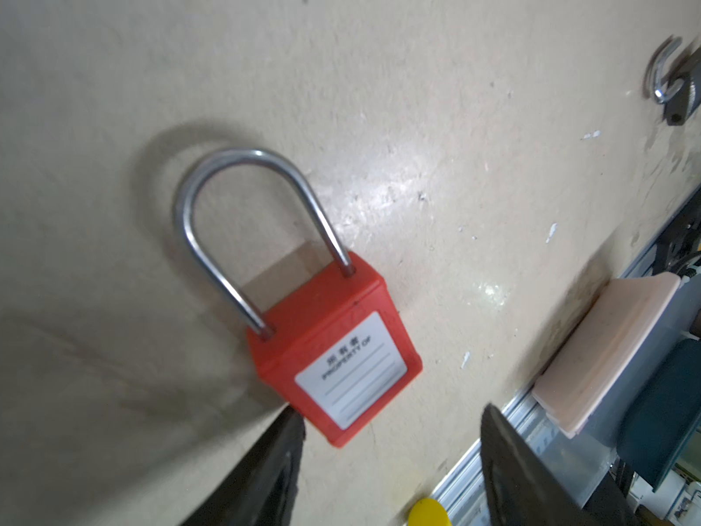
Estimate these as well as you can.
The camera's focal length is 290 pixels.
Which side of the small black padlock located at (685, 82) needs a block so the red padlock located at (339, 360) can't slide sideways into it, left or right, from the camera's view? left
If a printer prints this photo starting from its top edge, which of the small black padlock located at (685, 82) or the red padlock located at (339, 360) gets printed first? the small black padlock
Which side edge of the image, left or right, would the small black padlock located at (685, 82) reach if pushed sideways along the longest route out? left
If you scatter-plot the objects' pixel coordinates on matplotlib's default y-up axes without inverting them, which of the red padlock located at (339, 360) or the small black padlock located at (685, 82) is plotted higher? the red padlock
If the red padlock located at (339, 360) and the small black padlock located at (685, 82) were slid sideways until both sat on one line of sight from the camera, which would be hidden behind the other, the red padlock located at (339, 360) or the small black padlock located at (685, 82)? the small black padlock
